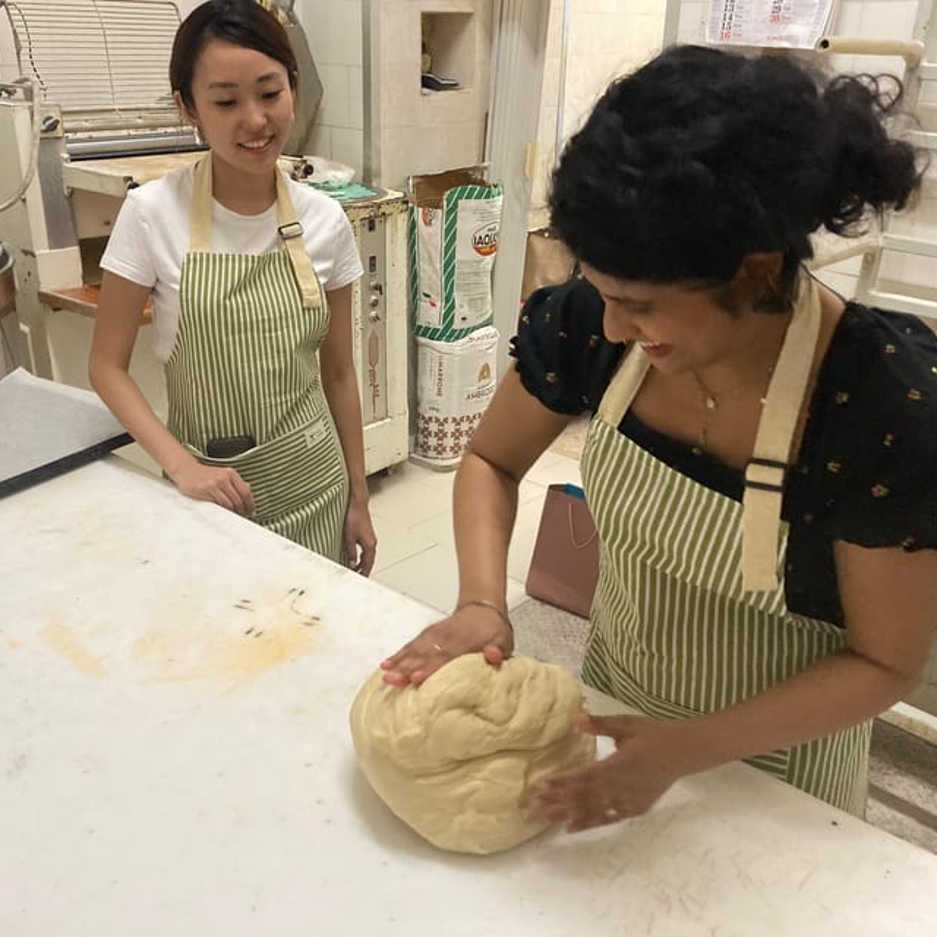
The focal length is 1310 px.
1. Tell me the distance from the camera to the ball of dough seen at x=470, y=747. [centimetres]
Around 122 centimeters.
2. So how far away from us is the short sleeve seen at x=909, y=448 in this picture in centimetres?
Roughly 114 centimeters.
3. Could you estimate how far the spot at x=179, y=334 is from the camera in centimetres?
Maybe 190 centimeters.
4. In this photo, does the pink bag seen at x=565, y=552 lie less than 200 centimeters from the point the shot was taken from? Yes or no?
no
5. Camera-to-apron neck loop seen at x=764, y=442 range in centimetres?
The depth is 120 centimeters.
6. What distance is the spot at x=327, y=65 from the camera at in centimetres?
It's 345 centimeters away.
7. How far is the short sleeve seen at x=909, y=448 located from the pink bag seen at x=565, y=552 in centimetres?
191 centimeters
